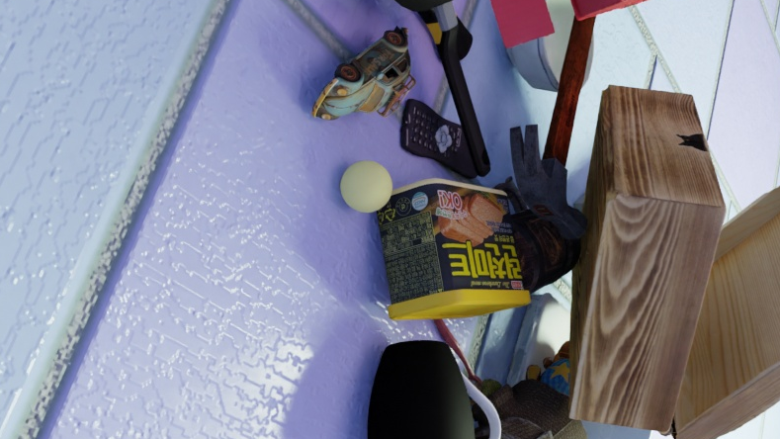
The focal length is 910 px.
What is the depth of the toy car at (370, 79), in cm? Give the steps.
Edges: (312, 113), (408, 41)
Actual size ≈ 9.1 cm
Size in pixels = sqrt((408 - 312)^2 + (113 - 41)^2) = 120 px
Distance from the camera = focal length * actual size / size in pixels = 910 * 9.1 / 120 = 69.0 cm
